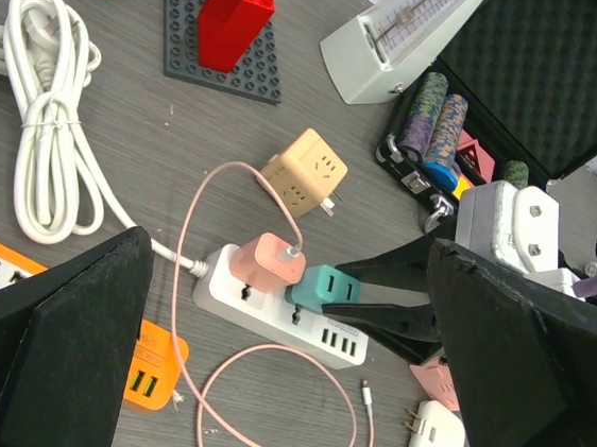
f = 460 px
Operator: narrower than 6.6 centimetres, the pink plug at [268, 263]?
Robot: Yep.
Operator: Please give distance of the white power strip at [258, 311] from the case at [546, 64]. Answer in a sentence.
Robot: The case at [546, 64] lies at a distance from the white power strip at [258, 311] of about 56.3 centimetres.
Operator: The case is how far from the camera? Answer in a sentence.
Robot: Measured from the camera, the case is 65.8 centimetres away.
